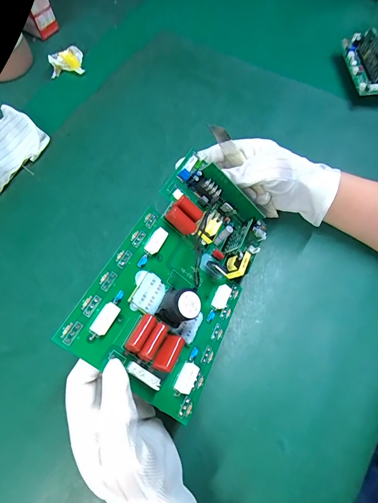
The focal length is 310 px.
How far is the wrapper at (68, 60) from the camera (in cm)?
50.8
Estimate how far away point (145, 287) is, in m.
0.253
